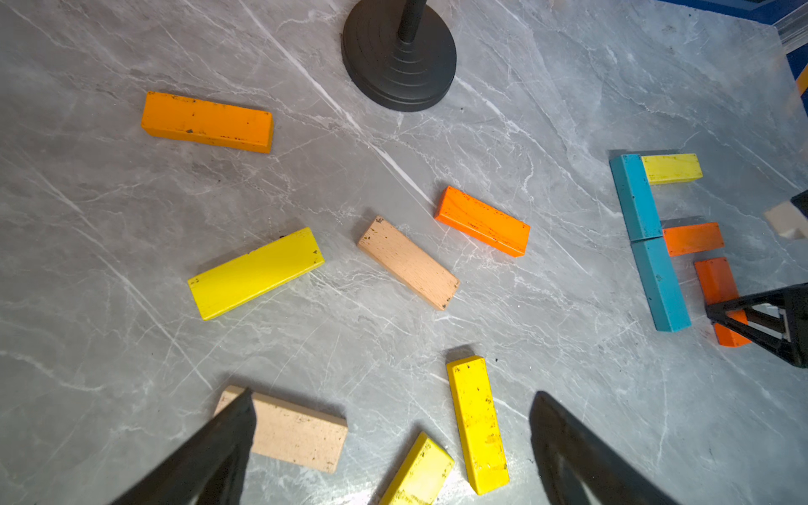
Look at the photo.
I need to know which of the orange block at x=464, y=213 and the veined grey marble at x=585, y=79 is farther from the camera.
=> veined grey marble
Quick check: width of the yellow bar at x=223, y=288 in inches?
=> 1.2
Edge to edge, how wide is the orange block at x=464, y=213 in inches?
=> 1.2
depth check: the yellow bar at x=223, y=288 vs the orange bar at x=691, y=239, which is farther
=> orange bar
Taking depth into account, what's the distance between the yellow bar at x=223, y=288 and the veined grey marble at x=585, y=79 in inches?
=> 17.2
